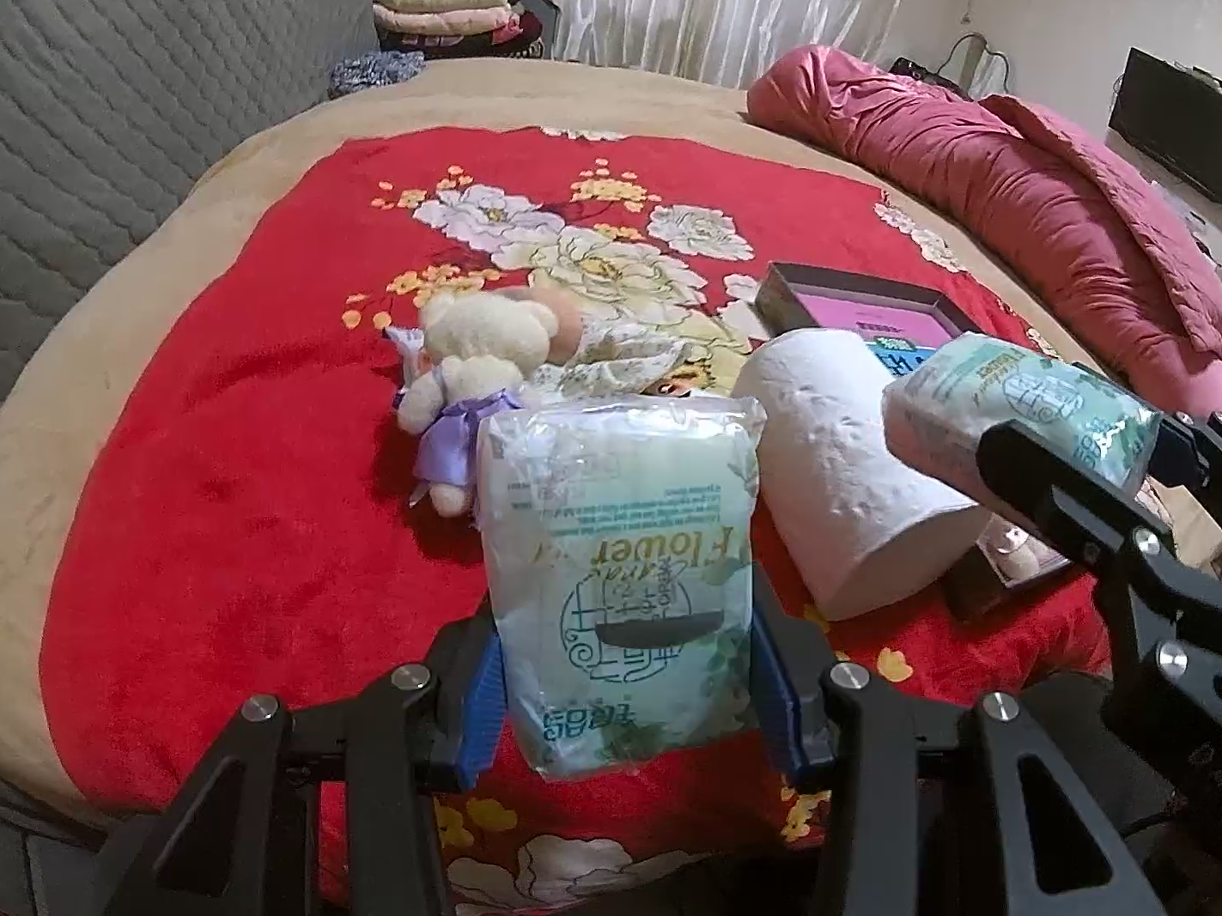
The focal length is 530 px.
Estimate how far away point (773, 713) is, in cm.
8.0
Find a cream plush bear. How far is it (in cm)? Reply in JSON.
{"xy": [483, 340], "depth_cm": 22.1}
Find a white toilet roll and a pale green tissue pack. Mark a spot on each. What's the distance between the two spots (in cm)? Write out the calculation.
White toilet roll: pixel (869, 530), depth ~ 18.6 cm
Pale green tissue pack: pixel (611, 511), depth ~ 9.2 cm
Difference in the image plane ~ 9.7 cm
Depth difference = 18.6 - 9.2 = 9.4 cm
Straight-line distance = sqrt(difference in the image plane**2 + depth difference**2) = sqrt(9.7**2 + 9.4**2) = 13.5 cm
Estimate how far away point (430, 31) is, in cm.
130.0
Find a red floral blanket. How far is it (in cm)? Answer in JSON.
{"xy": [244, 549], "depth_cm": 18.5}
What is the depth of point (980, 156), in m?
0.754
